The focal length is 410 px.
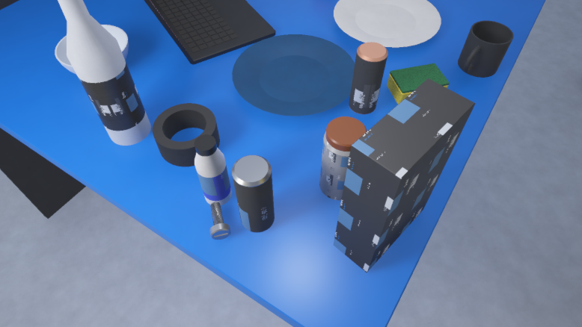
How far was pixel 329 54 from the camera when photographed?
34.60 inches

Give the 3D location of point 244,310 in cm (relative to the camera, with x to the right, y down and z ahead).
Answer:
(-14.3, 45.0, 124.6)

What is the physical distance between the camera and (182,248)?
0.626m

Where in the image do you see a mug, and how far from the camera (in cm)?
[484,51], 80.4 cm

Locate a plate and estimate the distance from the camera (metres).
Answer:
(387, 16), 0.980 metres

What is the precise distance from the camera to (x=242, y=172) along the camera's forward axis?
534 mm

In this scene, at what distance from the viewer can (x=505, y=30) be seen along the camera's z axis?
825mm

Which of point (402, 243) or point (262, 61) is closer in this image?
point (402, 243)

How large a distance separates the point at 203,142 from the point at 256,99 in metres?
0.248

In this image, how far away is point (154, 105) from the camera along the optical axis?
80.1 cm

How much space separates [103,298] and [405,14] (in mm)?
1202

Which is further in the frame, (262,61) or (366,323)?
(262,61)

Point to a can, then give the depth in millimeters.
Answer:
[254,192], 536 millimeters

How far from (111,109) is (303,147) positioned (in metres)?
0.332

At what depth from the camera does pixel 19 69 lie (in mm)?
870

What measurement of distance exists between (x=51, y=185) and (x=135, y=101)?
91.4cm

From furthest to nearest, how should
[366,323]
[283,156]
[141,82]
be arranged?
1. [141,82]
2. [283,156]
3. [366,323]

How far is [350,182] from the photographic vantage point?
47.5 centimetres

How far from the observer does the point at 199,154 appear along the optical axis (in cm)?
56.9

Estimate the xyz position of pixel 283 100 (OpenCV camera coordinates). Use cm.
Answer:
(-1.6, -12.6, 80.3)
